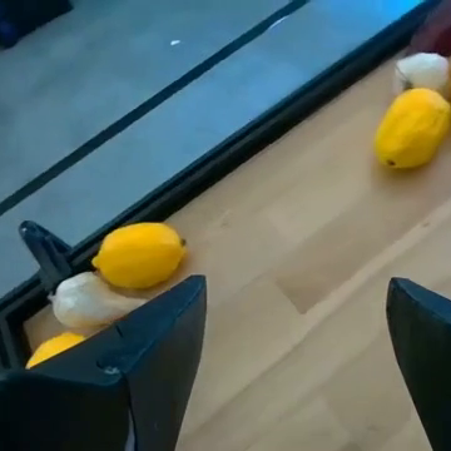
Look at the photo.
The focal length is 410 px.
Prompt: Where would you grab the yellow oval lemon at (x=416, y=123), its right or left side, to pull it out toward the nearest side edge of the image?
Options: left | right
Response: right

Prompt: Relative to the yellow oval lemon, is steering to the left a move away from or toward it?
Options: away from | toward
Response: away from

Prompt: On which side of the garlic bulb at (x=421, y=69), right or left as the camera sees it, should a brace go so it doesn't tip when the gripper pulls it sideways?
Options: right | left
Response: left

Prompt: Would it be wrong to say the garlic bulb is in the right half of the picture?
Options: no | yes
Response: no

